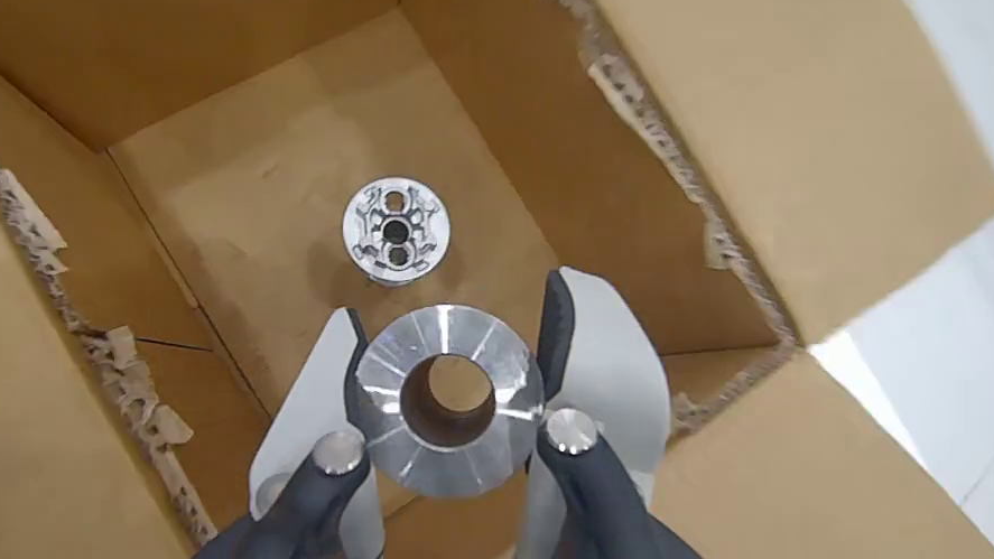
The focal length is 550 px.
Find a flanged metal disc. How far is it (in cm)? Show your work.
Pixel: (419, 394)
Endpoints: (442, 305), (460, 497)
Span in pixels = √((460 − 442)² + (497 − 305)²) = 193 px
Actual span ≈ 3.5 cm
Distance from the camera = focal length × actual span ÷ span in pixels = 550 × 3.5 ÷ 193 = 10.0 cm
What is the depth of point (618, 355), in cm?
9.8
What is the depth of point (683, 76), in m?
0.22
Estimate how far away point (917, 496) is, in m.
0.19
